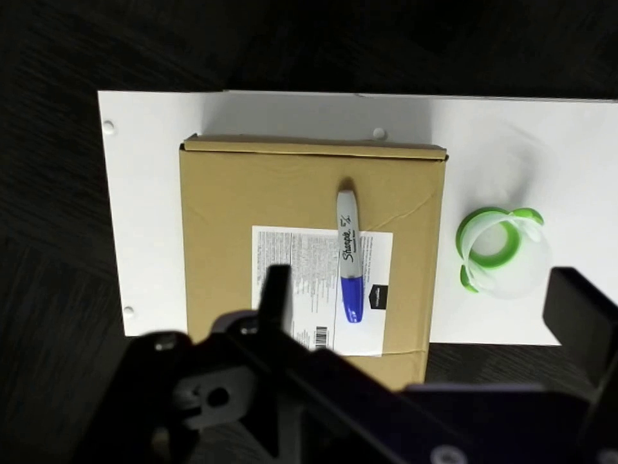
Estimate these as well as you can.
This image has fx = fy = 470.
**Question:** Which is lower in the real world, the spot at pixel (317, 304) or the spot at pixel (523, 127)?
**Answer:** the spot at pixel (523, 127)

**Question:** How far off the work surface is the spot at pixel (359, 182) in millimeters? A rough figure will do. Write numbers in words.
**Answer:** eighty-seven millimetres

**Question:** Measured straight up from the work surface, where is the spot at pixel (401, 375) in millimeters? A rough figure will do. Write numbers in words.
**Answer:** ninety millimetres

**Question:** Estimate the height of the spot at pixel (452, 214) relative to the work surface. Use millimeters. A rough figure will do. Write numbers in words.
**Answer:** zero millimetres

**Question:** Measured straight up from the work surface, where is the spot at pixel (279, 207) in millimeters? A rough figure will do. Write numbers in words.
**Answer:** eighty-seven millimetres

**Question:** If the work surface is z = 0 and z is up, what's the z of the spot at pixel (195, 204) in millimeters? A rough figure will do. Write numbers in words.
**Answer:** eighty-seven millimetres

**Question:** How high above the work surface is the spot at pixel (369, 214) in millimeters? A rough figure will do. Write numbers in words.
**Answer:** eighty-seven millimetres

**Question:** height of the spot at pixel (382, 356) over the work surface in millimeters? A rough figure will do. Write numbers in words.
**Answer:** eighty-nine millimetres

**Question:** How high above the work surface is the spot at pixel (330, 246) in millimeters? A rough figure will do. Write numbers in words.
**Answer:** eighty-seven millimetres

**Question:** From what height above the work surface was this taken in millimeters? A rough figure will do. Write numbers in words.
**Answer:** five hundred thirty millimetres

